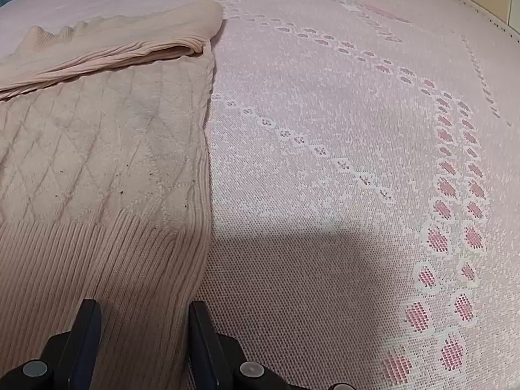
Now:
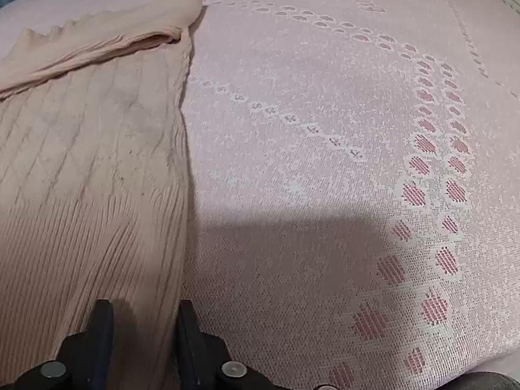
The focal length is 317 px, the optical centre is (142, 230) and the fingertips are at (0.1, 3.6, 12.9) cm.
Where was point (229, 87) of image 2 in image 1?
[255, 110]
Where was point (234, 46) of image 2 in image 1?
[257, 65]
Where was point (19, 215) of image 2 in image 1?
[28, 229]
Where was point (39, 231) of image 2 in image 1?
[51, 251]
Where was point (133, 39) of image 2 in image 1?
[153, 48]
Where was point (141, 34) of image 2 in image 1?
[162, 44]
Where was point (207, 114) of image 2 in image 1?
[234, 138]
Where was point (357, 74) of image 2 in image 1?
[382, 107]
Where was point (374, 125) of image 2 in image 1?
[400, 164]
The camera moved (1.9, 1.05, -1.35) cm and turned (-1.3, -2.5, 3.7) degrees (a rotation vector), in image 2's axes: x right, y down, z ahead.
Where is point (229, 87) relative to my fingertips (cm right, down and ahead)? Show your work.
Match in image 1: (255, 110)
Lens distortion: too large to triangulate
Depth ≈ 20.8 cm
Right of the camera ≈ 6.3 cm
Down from the camera ≈ -10.3 cm
Offset = (right, down, depth) - fingertips = (6.3, -10.3, 20.8) - (0.1, 3.6, 12.9) = (6.2, -13.9, 7.9) cm
Between the fingers? no
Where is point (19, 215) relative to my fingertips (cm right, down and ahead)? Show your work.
Match in image 1: (28, 229)
Lens distortion: too large to triangulate
Depth ≈ 18.4 cm
Right of the camera ≈ -7.6 cm
Down from the camera ≈ -0.9 cm
Offset = (right, down, depth) - fingertips = (-7.6, -0.9, 18.4) - (0.1, 3.6, 12.9) = (-7.7, -4.5, 5.5) cm
Between the fingers? no
